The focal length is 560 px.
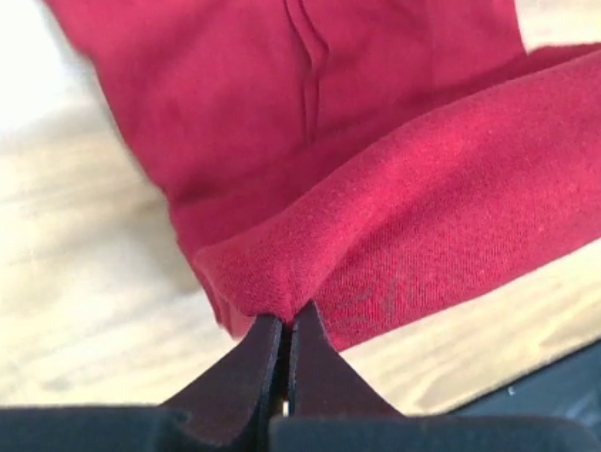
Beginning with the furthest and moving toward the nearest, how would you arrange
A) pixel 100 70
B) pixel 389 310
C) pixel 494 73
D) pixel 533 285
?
pixel 533 285 → pixel 494 73 → pixel 100 70 → pixel 389 310

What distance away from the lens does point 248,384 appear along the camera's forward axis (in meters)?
0.087

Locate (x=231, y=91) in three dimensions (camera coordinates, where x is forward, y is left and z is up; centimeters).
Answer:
(26.2, 3.2, 6.2)

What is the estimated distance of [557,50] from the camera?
0.340 m

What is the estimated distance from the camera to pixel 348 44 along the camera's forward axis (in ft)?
0.927

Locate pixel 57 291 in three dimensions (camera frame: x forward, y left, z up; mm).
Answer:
(252, 109, -30)

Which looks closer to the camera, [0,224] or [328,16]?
[0,224]

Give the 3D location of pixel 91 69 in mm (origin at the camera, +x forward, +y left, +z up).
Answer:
(242, 89, 67)

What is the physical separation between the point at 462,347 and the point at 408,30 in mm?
200

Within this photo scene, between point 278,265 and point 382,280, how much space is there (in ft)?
0.102

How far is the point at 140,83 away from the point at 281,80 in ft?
0.219

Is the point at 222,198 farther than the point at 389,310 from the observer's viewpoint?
Yes

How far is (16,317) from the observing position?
9.73 inches

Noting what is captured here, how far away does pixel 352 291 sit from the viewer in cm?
15.0

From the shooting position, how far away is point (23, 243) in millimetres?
243

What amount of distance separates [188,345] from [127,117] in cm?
11.6

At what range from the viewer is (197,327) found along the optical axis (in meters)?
0.283

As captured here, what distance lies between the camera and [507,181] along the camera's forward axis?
16.1 cm

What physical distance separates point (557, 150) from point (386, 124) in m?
0.135

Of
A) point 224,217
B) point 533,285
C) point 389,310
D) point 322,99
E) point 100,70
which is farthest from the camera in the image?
point 533,285

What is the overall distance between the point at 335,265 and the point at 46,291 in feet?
0.529

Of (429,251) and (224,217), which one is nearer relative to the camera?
(429,251)

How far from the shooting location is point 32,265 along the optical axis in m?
0.246
